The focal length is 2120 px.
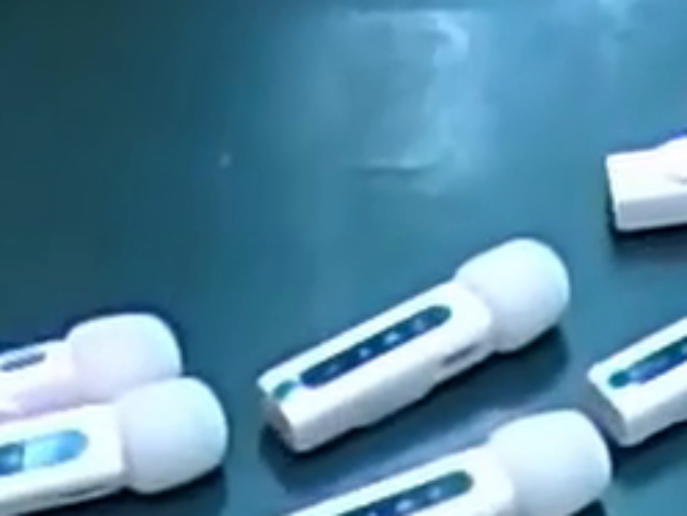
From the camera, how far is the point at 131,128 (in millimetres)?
550

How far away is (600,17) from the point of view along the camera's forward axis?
0.516m

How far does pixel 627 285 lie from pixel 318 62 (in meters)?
0.120

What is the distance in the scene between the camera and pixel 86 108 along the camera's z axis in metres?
0.553

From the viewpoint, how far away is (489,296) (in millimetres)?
413

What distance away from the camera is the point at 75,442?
39.5 centimetres

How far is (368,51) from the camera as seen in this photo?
51.5cm

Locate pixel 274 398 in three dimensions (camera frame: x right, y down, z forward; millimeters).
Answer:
(-13, 26, 403)

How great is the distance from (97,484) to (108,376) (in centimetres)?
2.0

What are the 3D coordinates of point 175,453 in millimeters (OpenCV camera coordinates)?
(-31, 36, 398)

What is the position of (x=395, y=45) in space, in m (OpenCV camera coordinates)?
(0.013, -0.051, 0.513)

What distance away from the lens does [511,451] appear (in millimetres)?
381

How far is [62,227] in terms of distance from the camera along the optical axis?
1.826 ft

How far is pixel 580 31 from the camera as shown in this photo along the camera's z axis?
511 millimetres
